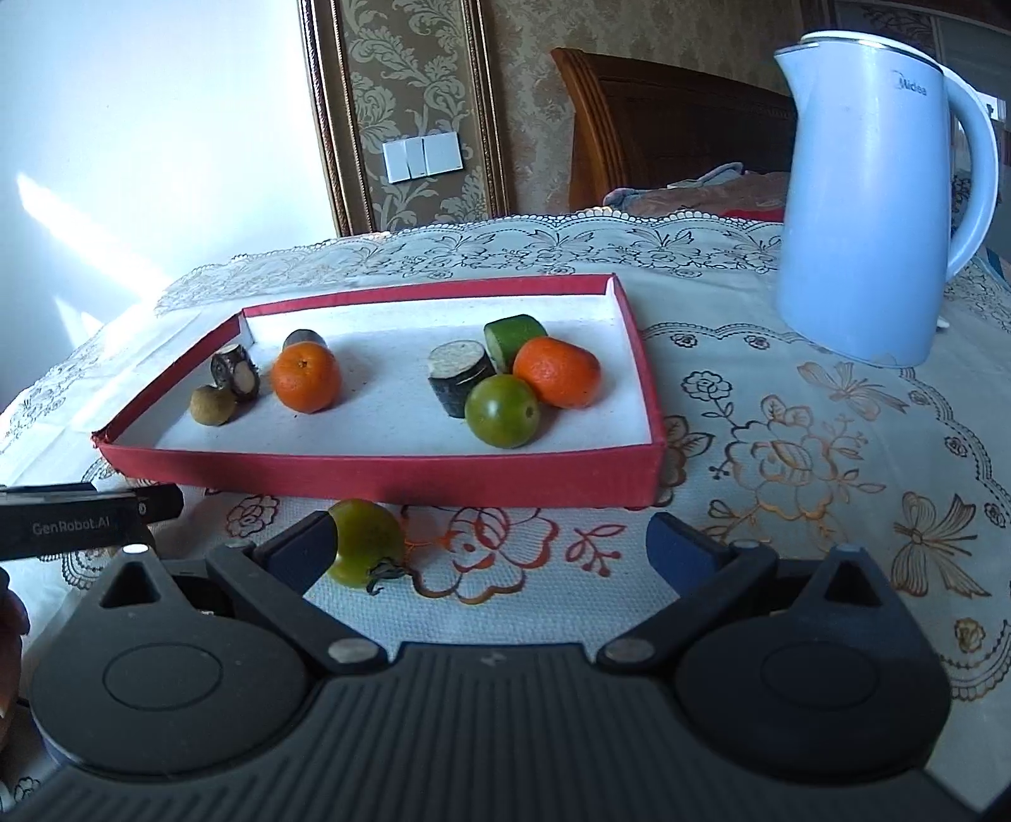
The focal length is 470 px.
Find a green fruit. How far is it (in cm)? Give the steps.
Location: (500, 412)
Opposite edges: (486, 379), (519, 445)
Span in the image = √((519 - 486)² + (445 - 379)²) = 74 px
True span ≈ 3.4 cm
Depth = focal length × true span / span in the image = 470 × 3.4 / 74 = 21.6 cm
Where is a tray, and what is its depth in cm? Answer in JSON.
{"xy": [387, 443], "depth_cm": 24.3}
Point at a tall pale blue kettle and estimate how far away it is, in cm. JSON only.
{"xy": [872, 252], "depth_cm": 22.4}
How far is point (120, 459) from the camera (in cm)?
21.9
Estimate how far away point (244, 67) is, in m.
0.660
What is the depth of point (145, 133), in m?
0.631
